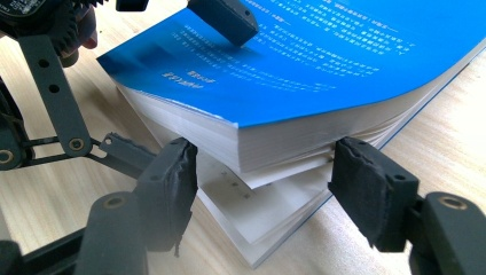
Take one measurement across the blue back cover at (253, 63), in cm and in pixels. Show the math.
Real size: about 19.8 cm
Edges: (101, 63), (454, 63)
Size in pixels = 454 - 101 = 353 px
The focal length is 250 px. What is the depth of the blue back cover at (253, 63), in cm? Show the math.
Depth = focal length * real size / size in pixels = 250 * 19.8 / 353 = 14.0 cm
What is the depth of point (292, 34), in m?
0.17
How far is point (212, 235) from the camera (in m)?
0.14
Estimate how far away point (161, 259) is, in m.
0.13
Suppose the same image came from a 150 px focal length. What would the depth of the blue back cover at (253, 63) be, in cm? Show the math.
Depth = focal length * real size / size in pixels = 150 * 19.8 / 353 = 8.4 cm
